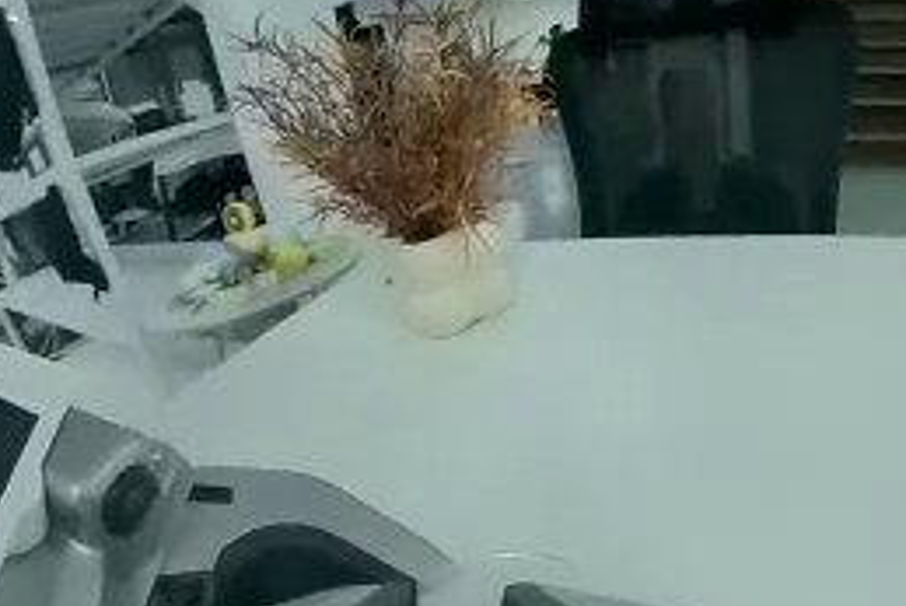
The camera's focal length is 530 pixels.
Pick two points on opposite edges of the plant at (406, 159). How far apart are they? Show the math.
Actual size ≈ 14.2 cm
Edges: (361, 30), (433, 235)
Apparent size = √((433 − 361)² + (235 − 30)²) = 217 px
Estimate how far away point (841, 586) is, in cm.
16.9
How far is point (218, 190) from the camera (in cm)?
330.1
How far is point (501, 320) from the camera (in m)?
0.427
